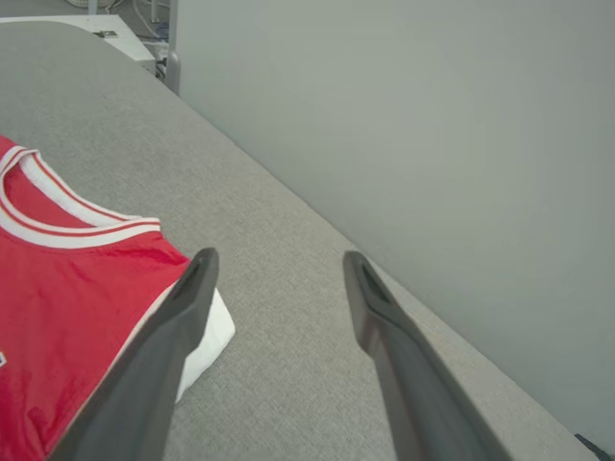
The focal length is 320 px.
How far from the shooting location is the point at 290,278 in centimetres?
32.0

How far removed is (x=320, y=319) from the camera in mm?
307

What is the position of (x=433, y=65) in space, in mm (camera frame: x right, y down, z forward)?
(161, -212, 422)

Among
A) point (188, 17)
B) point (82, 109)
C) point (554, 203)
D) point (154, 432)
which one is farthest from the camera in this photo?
point (188, 17)

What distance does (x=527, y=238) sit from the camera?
0.461m

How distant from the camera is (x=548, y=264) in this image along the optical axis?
46.2 cm

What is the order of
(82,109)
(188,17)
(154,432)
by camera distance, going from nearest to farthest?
(154,432), (82,109), (188,17)

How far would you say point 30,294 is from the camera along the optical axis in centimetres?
21.0

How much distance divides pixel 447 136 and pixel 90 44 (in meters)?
0.552

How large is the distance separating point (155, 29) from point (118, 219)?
131.4cm

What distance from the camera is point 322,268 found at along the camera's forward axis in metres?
0.348

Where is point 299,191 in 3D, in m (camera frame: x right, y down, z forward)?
(-0.018, -0.082, 0.676)

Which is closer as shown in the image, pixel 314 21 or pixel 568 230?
pixel 568 230

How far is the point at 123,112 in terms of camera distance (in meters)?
0.368

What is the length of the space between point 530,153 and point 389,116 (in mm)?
184

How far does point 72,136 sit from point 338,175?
0.425m

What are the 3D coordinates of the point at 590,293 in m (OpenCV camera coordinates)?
(0.371, 0.083, 0.448)

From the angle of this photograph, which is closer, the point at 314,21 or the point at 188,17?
the point at 314,21

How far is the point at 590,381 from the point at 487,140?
40.2cm

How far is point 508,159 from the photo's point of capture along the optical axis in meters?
0.426

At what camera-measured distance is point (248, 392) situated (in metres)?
0.241

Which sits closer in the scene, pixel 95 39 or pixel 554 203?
pixel 554 203

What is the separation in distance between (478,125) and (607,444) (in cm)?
56.3
